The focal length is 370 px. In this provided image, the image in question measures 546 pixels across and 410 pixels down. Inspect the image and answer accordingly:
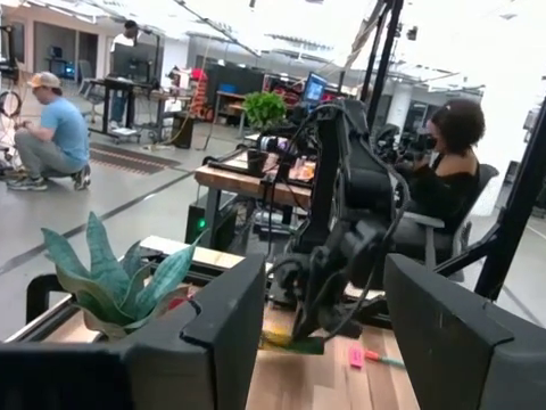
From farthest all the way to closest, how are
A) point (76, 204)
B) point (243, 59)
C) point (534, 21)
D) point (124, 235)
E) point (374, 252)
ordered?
1. point (243, 59)
2. point (534, 21)
3. point (76, 204)
4. point (124, 235)
5. point (374, 252)

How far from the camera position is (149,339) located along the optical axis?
0.194ft

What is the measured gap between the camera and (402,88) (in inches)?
193.80

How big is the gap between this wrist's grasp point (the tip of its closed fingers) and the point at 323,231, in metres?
0.606

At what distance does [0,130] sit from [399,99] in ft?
15.292

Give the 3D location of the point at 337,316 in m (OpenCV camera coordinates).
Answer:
(0.093, 0.159, 0.522)

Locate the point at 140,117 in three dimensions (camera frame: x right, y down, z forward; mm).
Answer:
(-2027, -1338, 5815)

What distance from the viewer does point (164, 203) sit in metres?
3.824

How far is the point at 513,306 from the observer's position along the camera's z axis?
283.3 cm

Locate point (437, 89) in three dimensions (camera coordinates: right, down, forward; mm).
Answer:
(2213, -1553, 4806)

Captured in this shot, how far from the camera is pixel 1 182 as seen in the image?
3.622 meters

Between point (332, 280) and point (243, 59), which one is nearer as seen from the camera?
point (332, 280)

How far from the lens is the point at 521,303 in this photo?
9.590 ft

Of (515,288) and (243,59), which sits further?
(243,59)

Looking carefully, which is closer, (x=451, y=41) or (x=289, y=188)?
(x=289, y=188)

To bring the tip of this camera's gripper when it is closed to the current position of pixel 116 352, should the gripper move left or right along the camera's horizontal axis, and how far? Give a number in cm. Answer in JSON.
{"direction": "left", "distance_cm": 3.2}

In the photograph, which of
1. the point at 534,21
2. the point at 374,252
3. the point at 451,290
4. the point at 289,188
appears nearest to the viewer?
the point at 451,290

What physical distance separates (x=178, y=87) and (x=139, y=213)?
2672 mm

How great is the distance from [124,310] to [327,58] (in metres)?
5.140

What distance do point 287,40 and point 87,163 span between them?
302.8 cm

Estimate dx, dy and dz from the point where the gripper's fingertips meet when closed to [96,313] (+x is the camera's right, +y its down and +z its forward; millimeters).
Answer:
(-205, 96, 294)

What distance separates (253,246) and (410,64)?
11.788 ft

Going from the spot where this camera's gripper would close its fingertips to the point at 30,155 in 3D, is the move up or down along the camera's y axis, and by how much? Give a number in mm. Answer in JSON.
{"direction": "up", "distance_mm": 475}

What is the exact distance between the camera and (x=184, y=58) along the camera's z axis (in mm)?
5481

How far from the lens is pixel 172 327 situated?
0.208 ft

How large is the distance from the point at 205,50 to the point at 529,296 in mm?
4978

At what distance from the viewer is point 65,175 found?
12.188 feet
